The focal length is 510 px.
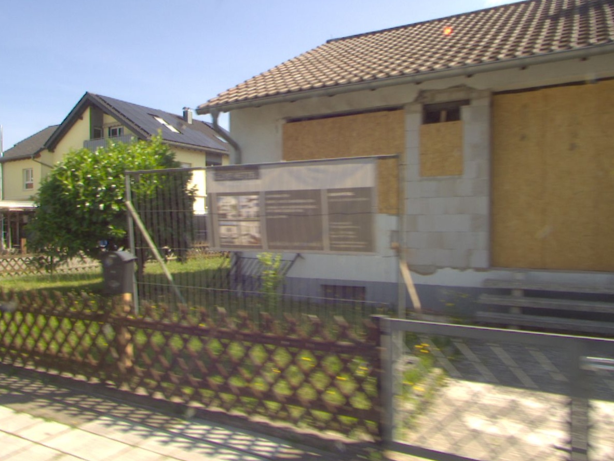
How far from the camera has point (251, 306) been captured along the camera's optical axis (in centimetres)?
785

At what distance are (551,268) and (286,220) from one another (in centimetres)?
427

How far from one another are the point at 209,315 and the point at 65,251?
8.80 feet

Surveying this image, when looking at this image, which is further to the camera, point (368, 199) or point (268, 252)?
point (268, 252)

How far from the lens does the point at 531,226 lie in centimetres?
755

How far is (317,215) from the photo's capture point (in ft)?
16.9

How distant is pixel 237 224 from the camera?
5599 millimetres

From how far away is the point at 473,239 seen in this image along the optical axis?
25.1ft

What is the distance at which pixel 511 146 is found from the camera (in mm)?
7688

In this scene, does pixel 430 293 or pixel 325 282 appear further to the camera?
pixel 325 282

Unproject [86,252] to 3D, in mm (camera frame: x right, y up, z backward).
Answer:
(-3724, -357, -8339)

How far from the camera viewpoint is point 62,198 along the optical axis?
798 centimetres

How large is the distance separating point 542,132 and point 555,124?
18cm

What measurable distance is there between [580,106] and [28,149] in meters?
42.4

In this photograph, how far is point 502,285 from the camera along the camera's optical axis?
694 cm

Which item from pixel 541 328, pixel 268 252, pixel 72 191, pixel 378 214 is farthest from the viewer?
pixel 72 191

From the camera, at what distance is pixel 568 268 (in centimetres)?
739

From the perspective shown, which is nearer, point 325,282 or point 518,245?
point 518,245

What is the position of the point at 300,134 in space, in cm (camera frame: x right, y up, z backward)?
(-13, 159, -882)

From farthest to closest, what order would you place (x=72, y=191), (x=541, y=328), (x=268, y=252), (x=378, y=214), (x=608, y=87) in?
1. (x=72, y=191)
2. (x=608, y=87)
3. (x=541, y=328)
4. (x=268, y=252)
5. (x=378, y=214)

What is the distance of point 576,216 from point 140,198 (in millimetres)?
6428

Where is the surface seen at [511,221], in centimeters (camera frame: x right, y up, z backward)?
(295, 13, -769)

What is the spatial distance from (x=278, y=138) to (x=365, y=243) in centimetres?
452
